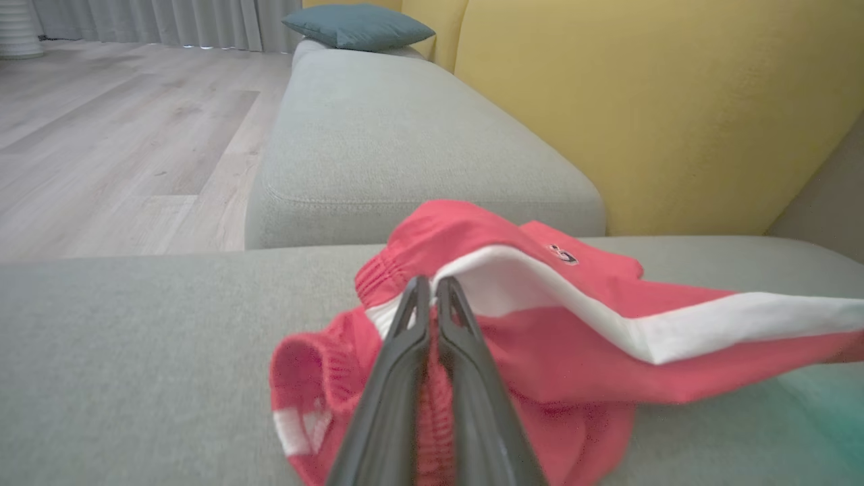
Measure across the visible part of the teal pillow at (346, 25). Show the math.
True size ≈ 65.5 cm
Endpoints: (283, 18), (435, 35)
Size in the image = √((435 - 283)² + (35 - 18)²) = 153 px
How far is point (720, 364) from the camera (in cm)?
16.1
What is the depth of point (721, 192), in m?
0.486
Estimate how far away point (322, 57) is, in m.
1.036
